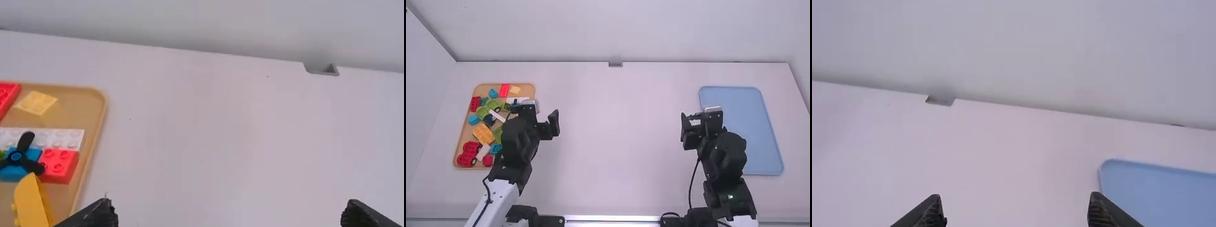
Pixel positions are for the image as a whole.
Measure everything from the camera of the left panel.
- the propeller at pixel x=26, y=139 lateral side relative to the gripper: Left.
- the pale yellow block at pixel x=38, y=102 L/R of the gripper: Left.
- remaining gripper advance to the pale yellow block at pixel x=38, y=102: 240 millimetres.
- forward gripper travel left to the propeller at pixel x=26, y=139: 180 millimetres.
